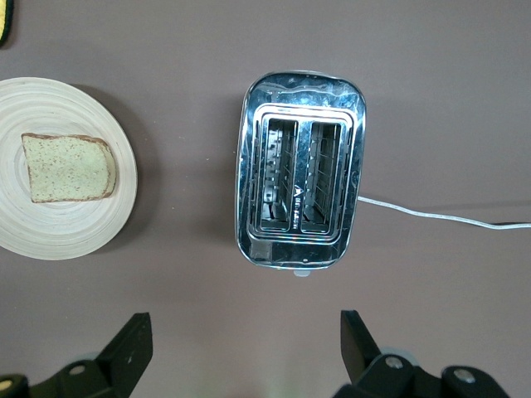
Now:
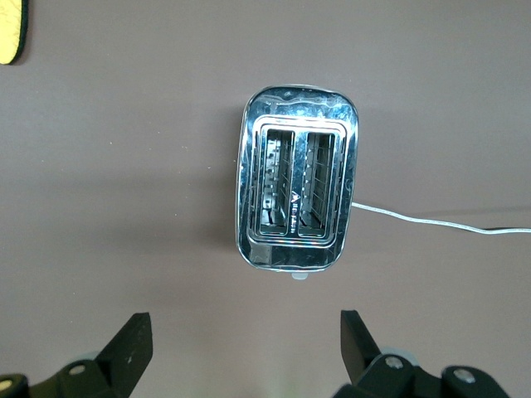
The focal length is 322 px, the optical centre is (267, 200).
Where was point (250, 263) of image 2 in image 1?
[251, 260]
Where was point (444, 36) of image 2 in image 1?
[456, 20]
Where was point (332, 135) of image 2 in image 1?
[337, 125]
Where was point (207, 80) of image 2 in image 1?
[205, 66]
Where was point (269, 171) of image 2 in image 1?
[270, 163]
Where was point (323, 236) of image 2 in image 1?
[327, 232]
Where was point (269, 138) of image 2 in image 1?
[270, 129]
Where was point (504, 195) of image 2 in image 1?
[514, 189]
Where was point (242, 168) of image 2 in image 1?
[242, 160]
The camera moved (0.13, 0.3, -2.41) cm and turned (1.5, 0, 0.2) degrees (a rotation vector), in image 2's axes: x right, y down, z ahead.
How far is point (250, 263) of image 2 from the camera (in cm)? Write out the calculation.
Same point in image 1: (251, 260)
Lens distortion: small
With the camera's turn undone = (251, 260) rotated by (-1.5, 0, -0.2) degrees = (251, 269)
Shift in y = 269 − 263 = 6 px, too small to triangulate
Depth ≈ 44.0 cm
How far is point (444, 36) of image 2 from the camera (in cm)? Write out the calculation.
Same point in image 1: (456, 20)
Lens distortion: small
With the camera's turn undone = (456, 20) rotated by (-1.5, 0, -0.2) degrees = (453, 30)
Shift in x = 453 − 444 = 9 px, too small to triangulate
Depth ≈ 56.5 cm
